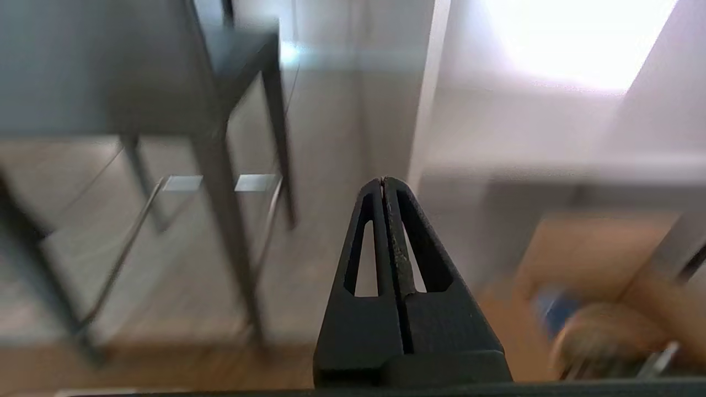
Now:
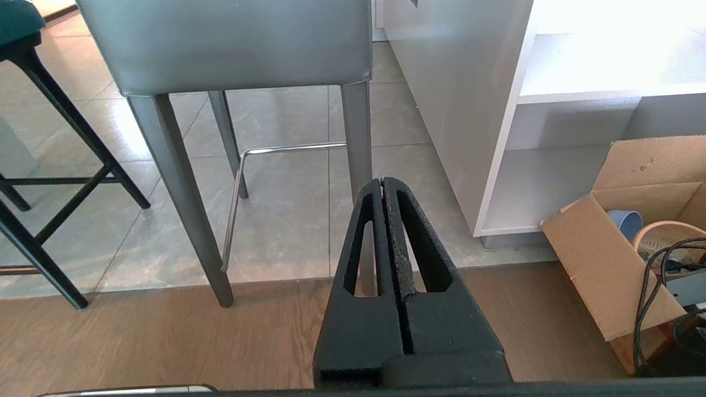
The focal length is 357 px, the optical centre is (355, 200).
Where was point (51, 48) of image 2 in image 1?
hidden
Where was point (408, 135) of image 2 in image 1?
[356, 171]
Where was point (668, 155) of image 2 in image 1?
[603, 235]
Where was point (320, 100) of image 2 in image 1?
hidden
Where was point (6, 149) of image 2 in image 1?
out of view
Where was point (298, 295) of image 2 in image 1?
[183, 361]
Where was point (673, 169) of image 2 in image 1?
[609, 249]
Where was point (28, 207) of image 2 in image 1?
out of view
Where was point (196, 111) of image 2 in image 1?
hidden
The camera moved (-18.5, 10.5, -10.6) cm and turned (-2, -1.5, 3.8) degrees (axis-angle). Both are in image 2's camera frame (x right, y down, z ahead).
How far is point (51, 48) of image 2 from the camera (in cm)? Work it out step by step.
Same point in image 1: hidden, so can't triangulate
Estimated depth ≈ 253.7 cm
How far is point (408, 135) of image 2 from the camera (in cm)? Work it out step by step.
Same point in image 1: (356, 171)
Lens distortion: small
With the camera's turn undone = (356, 171) rotated by (2, 1.5, -3.8) degrees = (363, 158)
Parallax in x = 363 - 408 = -45 px
Pixels from centre = 363 - 355 = 8 px
Depth = (focal length * move right - pixels from centre * move ahead) / parallax = (357 * (-18.5) - 8 * (-10.6)) / (-45) = (-6604.5 - (-84.8)) / (-45) = -6519.7 / (-45) = 144.9 cm
